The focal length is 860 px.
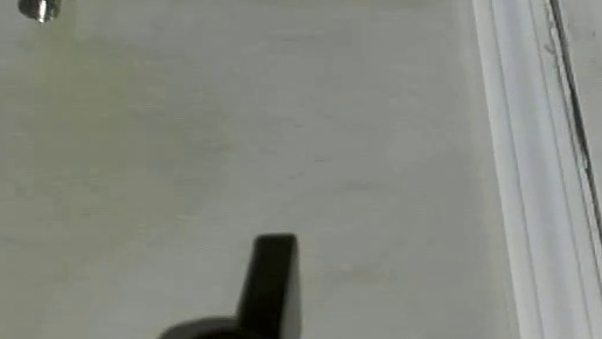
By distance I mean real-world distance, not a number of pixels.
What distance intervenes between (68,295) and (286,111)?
168 mm

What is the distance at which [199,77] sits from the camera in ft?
1.762

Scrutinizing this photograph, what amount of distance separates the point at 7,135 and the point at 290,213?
6.52 inches

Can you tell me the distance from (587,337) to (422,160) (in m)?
0.144

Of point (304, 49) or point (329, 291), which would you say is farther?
point (304, 49)

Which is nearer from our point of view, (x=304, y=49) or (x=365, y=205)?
(x=365, y=205)

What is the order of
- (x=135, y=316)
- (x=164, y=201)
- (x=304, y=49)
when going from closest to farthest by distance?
(x=135, y=316)
(x=164, y=201)
(x=304, y=49)

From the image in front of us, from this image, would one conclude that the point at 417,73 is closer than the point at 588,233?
No

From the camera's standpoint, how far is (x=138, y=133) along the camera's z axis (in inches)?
20.25

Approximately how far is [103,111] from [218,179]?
7.9 centimetres

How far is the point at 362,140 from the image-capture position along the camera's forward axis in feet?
1.739

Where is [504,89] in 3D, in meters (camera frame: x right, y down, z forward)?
(0.135, -0.053, 0.561)

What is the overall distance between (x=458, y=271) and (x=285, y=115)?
143mm

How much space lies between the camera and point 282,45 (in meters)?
0.556

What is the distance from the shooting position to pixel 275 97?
53.7cm

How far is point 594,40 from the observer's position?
595 millimetres

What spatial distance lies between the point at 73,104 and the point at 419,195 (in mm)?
212

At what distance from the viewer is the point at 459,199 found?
51.8 centimetres

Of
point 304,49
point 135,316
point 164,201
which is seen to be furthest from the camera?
point 304,49

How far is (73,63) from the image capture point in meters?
0.530

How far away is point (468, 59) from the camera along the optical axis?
0.570 metres

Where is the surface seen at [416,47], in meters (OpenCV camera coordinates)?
(0.077, -0.081, 0.569)

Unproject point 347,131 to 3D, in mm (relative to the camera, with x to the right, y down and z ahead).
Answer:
(30, -23, 532)
